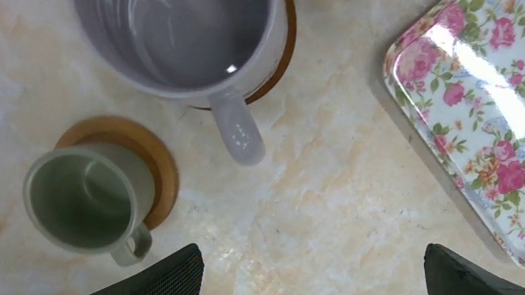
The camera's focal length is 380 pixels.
Distance, please: fingertips to the small grey-green cup @ [83, 200]. Give it in cm. Round it.
Answer: 20
Where is the lavender cup @ [179, 36] left-right relative to the gripper fingers, and how far, in cm? Round it.
Answer: left: 9
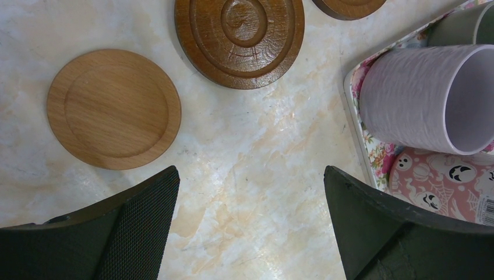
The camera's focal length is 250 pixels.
Distance, please: fingertips to the dark coaster @ [239, 38]. Give it in cm. Round it.
Answer: 12
Where is the light coaster @ [113, 109] left-right relative to the gripper fingers, and how far, in cm? Round it.
Answer: left: 10
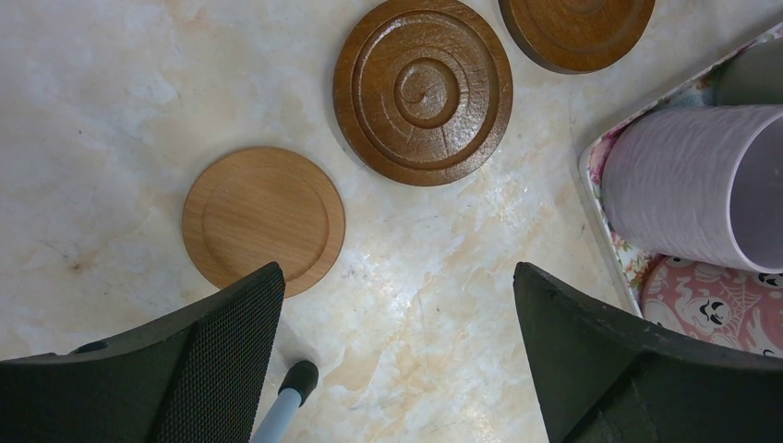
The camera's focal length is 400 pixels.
Distance, please: fingertips to the light coaster @ [263, 216]. Give it in cm. Round it.
Answer: 11
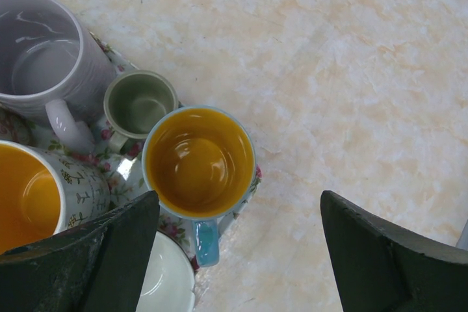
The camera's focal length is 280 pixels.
Distance, please: fingertips to the sprigged white cup @ [83, 188]. Give it in cm. Round it.
Answer: 14
